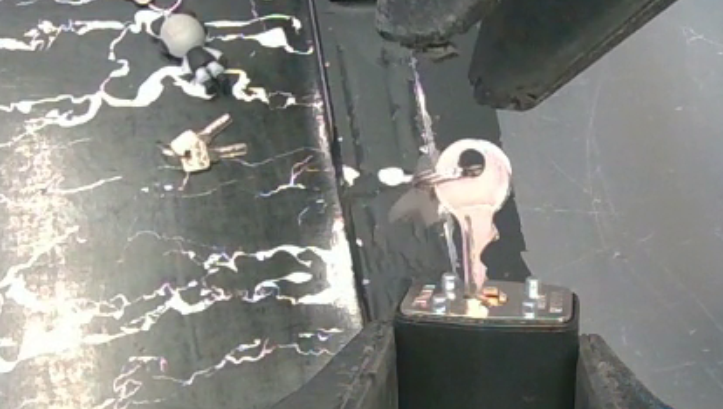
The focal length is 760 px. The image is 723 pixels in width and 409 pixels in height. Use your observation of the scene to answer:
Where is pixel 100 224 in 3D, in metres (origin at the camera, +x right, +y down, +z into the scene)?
(-0.152, 0.013, 0.483)

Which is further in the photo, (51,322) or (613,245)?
(613,245)

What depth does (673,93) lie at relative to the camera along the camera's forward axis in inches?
23.02

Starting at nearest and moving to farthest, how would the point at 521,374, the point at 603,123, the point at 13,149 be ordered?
1. the point at 521,374
2. the point at 13,149
3. the point at 603,123

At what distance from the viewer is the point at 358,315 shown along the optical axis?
1.619 feet

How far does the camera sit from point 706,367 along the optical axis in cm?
52.6

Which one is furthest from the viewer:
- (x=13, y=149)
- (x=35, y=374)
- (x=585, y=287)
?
(x=585, y=287)

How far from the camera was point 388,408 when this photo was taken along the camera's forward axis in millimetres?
122

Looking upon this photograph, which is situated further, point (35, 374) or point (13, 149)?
point (13, 149)

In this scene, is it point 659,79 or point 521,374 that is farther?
point 659,79

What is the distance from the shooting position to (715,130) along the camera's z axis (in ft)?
1.915

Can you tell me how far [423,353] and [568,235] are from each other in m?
0.427

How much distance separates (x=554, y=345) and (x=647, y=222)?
0.462 metres

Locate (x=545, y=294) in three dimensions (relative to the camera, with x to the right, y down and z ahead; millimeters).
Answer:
(34, 16, 134)

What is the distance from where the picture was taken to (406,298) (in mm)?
136

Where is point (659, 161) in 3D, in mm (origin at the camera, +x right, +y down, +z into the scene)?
(233, -34, 565)

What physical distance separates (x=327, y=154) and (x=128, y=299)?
15.3cm

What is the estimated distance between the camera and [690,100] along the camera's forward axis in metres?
0.587

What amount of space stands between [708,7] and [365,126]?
1.059ft

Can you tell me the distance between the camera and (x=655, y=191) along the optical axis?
0.558 meters

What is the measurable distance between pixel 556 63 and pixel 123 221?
39.5cm

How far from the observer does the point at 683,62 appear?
59.5 cm

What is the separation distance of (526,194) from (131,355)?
278 mm
